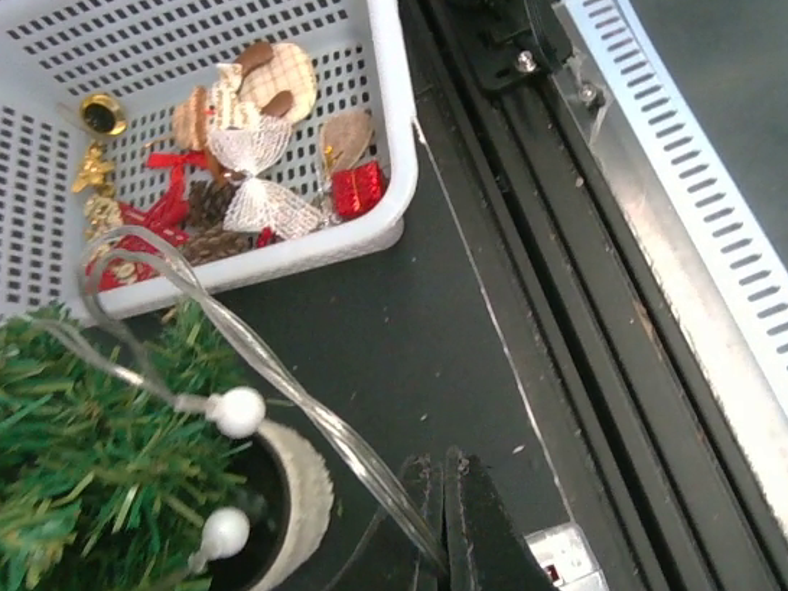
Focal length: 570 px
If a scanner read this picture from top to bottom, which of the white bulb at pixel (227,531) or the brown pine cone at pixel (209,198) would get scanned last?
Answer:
The white bulb.
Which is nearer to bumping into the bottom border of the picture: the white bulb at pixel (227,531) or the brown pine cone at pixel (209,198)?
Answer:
The white bulb.
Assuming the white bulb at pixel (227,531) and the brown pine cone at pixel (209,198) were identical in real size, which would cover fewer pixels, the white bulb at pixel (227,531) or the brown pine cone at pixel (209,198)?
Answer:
The brown pine cone.
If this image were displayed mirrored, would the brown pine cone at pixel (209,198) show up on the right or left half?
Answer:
Right.
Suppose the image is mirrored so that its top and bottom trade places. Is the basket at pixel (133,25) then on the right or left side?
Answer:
Left.
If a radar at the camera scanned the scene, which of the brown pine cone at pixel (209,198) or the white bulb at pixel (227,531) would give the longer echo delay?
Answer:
The brown pine cone.
